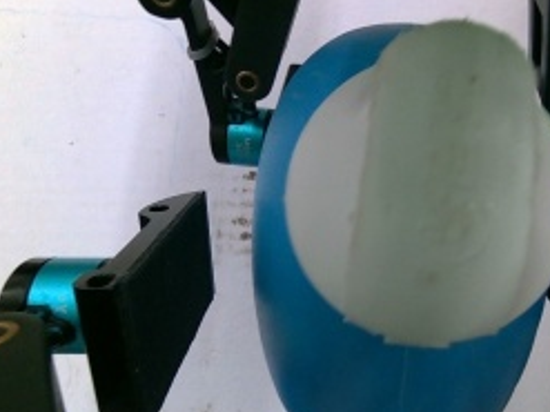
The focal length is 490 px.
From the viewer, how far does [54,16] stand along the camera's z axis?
404 mm

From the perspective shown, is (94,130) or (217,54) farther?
(94,130)

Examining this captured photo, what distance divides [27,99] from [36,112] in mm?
13

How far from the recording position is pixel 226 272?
36.9cm

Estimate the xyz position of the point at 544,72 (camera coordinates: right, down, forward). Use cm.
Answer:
(5.8, -2.9, 9.7)

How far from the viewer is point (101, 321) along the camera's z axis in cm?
7.5

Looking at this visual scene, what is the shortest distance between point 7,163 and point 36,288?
355 millimetres

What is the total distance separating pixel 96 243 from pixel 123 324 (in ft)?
1.071

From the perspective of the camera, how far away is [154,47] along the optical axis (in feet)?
1.285

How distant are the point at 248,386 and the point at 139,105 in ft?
0.747

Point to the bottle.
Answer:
[379,388]

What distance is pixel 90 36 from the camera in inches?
15.70

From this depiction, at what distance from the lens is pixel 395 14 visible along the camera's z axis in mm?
373

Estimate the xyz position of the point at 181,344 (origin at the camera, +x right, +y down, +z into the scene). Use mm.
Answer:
(-17, 26, 95)

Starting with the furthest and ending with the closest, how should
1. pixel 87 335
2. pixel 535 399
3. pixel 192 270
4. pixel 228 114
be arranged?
pixel 535 399, pixel 228 114, pixel 192 270, pixel 87 335

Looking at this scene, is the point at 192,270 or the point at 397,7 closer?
the point at 192,270

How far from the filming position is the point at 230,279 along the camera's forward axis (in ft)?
1.206

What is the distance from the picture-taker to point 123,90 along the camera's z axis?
1.284 feet
